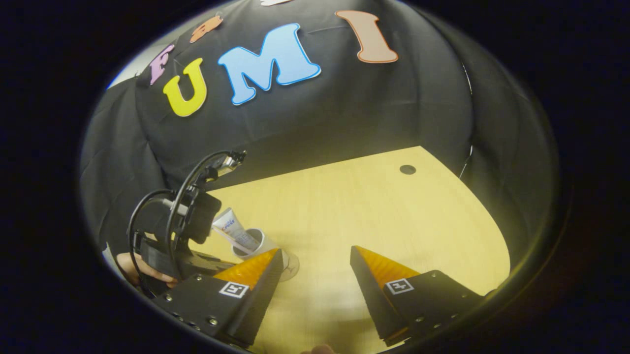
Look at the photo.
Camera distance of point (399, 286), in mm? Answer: Close to 64 millimetres.
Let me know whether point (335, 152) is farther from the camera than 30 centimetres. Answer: Yes.
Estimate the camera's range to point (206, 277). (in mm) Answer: Somewhere near 66 millimetres.
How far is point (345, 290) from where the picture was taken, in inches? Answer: Roughly 8.3 inches from the viewpoint.
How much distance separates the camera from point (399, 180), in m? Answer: 0.422 metres or so.
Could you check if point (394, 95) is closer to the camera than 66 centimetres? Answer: Yes.
